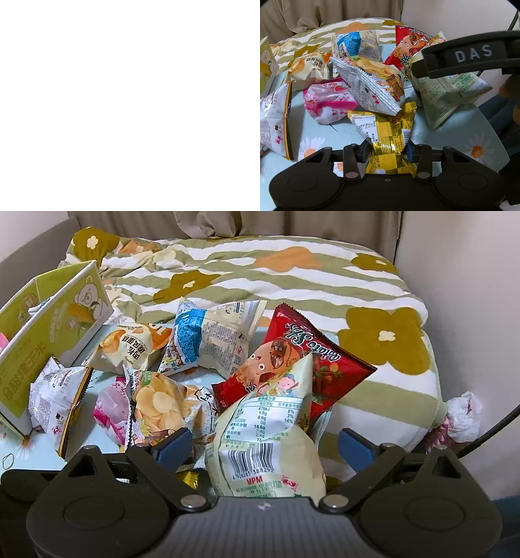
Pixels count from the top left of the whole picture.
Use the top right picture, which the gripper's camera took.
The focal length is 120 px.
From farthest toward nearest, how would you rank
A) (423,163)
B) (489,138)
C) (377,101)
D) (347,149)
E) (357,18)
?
1. (357,18)
2. (489,138)
3. (377,101)
4. (347,149)
5. (423,163)

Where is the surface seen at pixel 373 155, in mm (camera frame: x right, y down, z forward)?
(-14, 41, 112)

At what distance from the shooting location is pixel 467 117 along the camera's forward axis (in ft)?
0.543

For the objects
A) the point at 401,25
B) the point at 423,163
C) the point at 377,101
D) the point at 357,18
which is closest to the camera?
the point at 423,163

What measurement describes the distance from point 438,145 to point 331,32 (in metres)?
1.033

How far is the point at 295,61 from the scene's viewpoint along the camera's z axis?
17.2 cm

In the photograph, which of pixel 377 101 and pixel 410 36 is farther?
pixel 410 36

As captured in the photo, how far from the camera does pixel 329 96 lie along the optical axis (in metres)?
0.146

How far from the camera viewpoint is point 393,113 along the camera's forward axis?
0.360 feet

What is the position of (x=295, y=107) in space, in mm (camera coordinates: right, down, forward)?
(-177, -9, 182)

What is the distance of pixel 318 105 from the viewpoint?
14.7 cm

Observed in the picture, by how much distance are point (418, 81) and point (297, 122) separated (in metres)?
0.208

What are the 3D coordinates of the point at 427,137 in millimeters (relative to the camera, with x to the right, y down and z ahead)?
(60, 37, 172)

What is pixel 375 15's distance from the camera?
1031 millimetres

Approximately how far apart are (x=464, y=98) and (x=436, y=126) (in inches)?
2.21

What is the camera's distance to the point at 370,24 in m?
0.793

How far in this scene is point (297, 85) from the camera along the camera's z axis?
0.180 m

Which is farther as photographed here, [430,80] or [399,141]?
[430,80]

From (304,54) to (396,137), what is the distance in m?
0.830

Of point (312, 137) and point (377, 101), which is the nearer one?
point (377, 101)

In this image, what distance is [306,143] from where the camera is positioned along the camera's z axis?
0.152m

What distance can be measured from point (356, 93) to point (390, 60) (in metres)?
0.106
